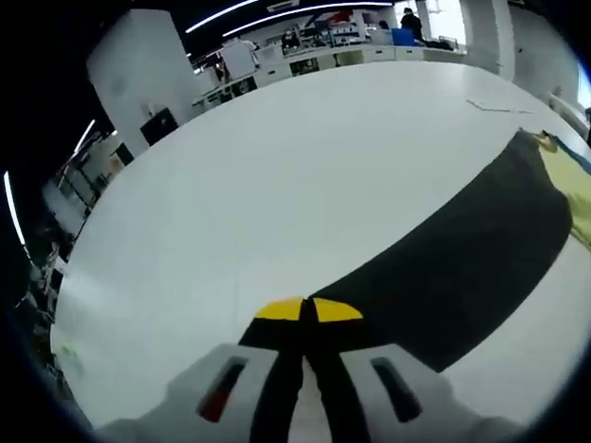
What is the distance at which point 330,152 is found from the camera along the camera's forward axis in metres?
0.23

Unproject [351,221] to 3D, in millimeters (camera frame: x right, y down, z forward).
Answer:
(45, 0, 156)

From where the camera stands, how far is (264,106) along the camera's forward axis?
448 mm

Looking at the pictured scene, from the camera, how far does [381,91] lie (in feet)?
1.08

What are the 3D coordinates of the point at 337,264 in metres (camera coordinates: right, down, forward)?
(0.030, 0.031, 0.137)

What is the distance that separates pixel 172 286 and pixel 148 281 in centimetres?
5.4

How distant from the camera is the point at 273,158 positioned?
255mm

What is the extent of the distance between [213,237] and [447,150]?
281mm

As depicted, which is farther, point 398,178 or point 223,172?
point 223,172

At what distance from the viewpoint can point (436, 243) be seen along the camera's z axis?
0.376 ft

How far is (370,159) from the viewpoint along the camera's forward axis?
7.73 inches

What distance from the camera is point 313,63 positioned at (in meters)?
3.37

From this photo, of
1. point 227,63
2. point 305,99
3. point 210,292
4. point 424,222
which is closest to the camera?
point 424,222

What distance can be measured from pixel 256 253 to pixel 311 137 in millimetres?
185

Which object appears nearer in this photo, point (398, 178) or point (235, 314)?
point (235, 314)

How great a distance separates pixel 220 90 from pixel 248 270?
2191 mm

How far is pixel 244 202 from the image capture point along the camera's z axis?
214 mm

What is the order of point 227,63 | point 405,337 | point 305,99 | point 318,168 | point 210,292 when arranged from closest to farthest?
point 405,337
point 210,292
point 318,168
point 305,99
point 227,63

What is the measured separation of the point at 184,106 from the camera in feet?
5.74

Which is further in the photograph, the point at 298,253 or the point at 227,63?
the point at 227,63

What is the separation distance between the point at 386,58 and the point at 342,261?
92.65 inches

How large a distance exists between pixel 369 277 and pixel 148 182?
54.2 centimetres

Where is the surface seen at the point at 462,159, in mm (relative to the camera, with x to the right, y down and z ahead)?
(185, -68, 155)
